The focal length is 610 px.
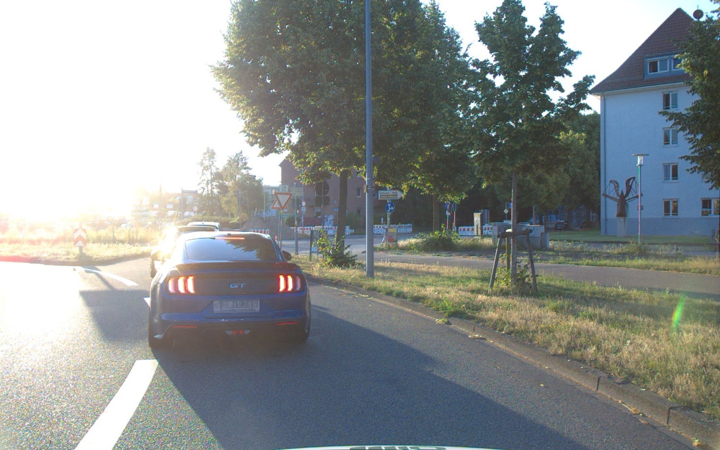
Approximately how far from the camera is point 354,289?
13980 millimetres

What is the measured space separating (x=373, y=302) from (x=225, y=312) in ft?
18.0

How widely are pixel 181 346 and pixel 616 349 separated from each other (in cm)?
500

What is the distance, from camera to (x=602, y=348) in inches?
270

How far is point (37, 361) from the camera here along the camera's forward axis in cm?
657

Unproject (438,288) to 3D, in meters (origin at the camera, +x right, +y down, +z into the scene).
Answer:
(1.50, 1.31, 12.43)

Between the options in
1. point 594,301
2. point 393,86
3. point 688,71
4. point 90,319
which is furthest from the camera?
point 393,86

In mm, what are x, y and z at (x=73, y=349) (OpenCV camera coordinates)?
(-3459, 1445, 7155)

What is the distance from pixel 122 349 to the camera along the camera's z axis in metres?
7.16

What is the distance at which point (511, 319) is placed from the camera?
343 inches

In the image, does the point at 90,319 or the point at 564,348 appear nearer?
the point at 564,348

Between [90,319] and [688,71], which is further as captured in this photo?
[688,71]

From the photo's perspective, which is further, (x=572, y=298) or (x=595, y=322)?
(x=572, y=298)

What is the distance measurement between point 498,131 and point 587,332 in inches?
194

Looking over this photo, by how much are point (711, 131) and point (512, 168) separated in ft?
23.5

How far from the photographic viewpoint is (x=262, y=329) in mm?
6572

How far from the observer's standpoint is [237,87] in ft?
62.9

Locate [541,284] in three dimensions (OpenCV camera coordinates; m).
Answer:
(3.52, 1.21, 12.14)

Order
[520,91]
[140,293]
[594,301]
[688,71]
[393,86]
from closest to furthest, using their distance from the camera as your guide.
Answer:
[594,301], [520,91], [140,293], [688,71], [393,86]

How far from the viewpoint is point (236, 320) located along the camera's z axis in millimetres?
6429

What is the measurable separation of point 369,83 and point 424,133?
127 inches

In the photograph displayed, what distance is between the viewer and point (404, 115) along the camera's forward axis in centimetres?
2016

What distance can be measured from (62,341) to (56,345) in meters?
0.29
